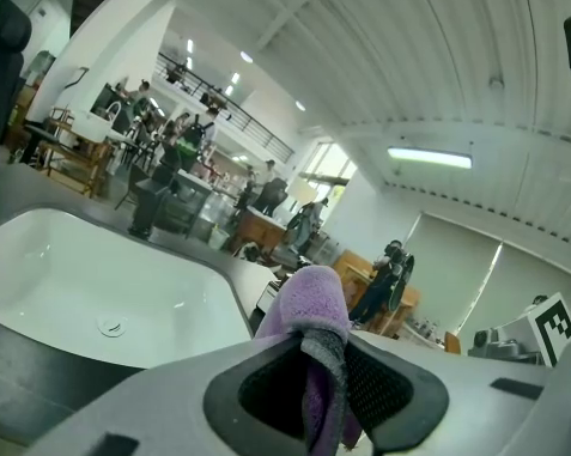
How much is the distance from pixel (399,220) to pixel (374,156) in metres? Approximately 1.57 meters.
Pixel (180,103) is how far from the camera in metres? Approximately 5.87 meters.
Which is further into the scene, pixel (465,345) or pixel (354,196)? Pixel (354,196).
